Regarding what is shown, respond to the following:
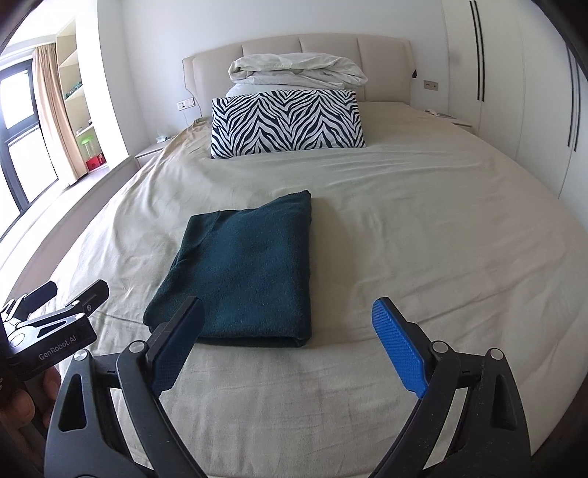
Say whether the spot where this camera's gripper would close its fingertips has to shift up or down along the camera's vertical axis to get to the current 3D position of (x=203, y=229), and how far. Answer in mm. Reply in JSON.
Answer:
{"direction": "up", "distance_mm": 53}

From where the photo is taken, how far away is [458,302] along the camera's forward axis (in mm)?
251

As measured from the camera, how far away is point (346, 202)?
470 mm

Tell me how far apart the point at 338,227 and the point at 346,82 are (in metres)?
0.796

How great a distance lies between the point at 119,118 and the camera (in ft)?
4.374

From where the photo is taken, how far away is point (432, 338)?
223 millimetres

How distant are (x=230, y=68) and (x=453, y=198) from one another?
1.013 metres

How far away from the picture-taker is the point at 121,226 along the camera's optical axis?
504mm

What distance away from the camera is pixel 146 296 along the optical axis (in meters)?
0.326

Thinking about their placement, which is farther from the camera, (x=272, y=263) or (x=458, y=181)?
(x=458, y=181)

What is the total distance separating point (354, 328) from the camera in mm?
259

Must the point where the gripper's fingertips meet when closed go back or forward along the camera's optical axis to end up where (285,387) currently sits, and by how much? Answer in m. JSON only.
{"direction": "forward", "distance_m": 0.082}

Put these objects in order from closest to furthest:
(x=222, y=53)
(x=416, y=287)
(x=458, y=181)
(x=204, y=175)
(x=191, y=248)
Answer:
(x=416, y=287), (x=191, y=248), (x=458, y=181), (x=204, y=175), (x=222, y=53)

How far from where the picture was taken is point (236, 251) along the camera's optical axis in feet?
1.130

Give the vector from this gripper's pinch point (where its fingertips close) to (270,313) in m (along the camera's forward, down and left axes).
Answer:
(0.126, 0.051, 0.023)

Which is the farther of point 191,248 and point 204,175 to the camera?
point 204,175

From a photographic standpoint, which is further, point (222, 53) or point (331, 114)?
point (222, 53)

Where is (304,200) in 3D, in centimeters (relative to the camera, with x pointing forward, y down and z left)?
(43.9, -7.4, -2.9)

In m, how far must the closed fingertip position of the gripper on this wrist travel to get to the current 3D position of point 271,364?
0.155

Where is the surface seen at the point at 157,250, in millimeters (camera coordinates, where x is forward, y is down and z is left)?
(415, 24, 277)

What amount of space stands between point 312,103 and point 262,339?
0.814 metres

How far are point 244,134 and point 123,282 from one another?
0.659 metres

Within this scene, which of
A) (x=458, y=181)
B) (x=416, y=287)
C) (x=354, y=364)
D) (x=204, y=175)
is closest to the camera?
(x=354, y=364)

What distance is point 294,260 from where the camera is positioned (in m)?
0.305

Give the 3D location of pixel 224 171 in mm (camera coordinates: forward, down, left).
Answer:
(678, -215, 207)

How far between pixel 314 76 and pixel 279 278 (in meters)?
0.939

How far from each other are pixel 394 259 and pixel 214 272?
282 millimetres
